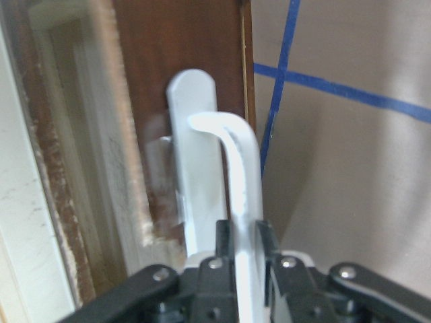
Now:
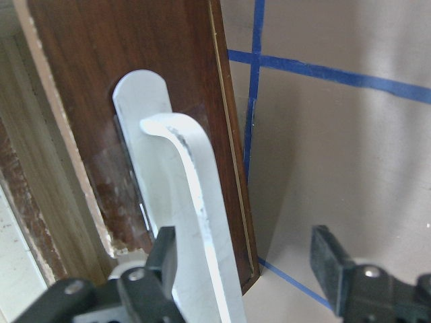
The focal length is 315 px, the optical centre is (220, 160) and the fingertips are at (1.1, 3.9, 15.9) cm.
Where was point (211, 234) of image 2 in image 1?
[248, 230]
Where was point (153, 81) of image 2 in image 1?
[205, 80]
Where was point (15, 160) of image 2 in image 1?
[55, 145]
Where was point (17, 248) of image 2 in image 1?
[43, 232]
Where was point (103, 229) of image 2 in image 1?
[145, 216]
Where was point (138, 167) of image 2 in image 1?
[184, 160]
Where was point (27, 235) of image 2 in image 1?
[56, 220]
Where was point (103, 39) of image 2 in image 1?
[166, 36]
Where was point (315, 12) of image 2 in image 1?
[345, 35]
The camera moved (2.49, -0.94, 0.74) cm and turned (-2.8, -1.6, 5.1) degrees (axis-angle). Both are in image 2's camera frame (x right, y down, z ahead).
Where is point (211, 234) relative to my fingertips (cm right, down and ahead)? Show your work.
Match in image 1: (248, 230)
Lens distortion: small
Corrected for the turn = (248, 230) rotated by (2.8, 1.6, -5.1) degrees = (262, 211)
Shift in x = 262 - 211 = 51 px
Pixels from centre = 262 - 220 = 42 px
Depth = (focal length * move right - pixels from centre * move ahead) / shift = (315 * 2.49 - 42 * 0.74) / 51 = (784.35 - 31.08) / 51 = 753.27 / 51 = 14.8 cm
Right of the camera = (x - centre x) * depth / focal length = (211 - 220) * 14.8 / 315 = -0.4 cm
Down from the camera = (y - centre y) * depth / focal length = (234 - 160) * 14.8 / 315 = 3.5 cm
From the fingertips = (right, down, depth) - fingertips = (-0.4, 3.5, 14.8) - (1.1, 3.9, 15.9) = (-1.5, -0.4, -1.1) cm
Would closing now pinch that exact spot? yes
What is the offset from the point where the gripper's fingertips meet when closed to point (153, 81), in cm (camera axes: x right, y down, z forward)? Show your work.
Match in image 1: (205, 80)
Lens distortion: small
Corrected for the turn = (205, 80) rotated by (2.8, 1.6, -5.1) degrees = (206, 65)
Shift in x = 206 - 153 = 53 px
Pixels from centre = 206 - 220 = -14 px
Depth = (focal length * move right - pixels from centre * move ahead) / shift = (315 * 2.49 - (-14) * 0.74) / 53 = (784.35 - (-10.36)) / 53 = 794.71 / 53 = 15.0 cm
Right of the camera = (x - centre x) * depth / focal length = (153 - 220) * 15.0 / 315 = -3.2 cm
Down from the camera = (y - centre y) * depth / focal length = (81 - 160) * 15.0 / 315 = -3.8 cm
From the fingertips = (right, down, depth) - fingertips = (-3.2, -3.8, 15.0) - (1.1, 3.9, 15.9) = (-4.3, -7.7, -0.9) cm
Would closing now pinch that exact spot? no
